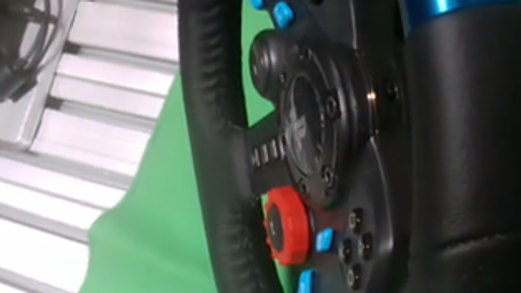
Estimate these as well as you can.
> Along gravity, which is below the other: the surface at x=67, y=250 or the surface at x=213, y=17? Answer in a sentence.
Of the surface at x=67, y=250 and the surface at x=213, y=17, the surface at x=67, y=250 is lower.
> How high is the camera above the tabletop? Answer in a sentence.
The lens's height over the tabletop is 0.429 metres.
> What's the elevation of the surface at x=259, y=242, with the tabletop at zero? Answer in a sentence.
Relative to the tabletop, the height of the surface at x=259, y=242 is 0.097 metres.
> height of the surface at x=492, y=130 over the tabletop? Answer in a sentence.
The surface at x=492, y=130 is 0.283 metres above the tabletop.
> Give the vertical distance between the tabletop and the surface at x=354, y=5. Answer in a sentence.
Measured up from the tabletop, the surface at x=354, y=5 is at 0.229 metres.
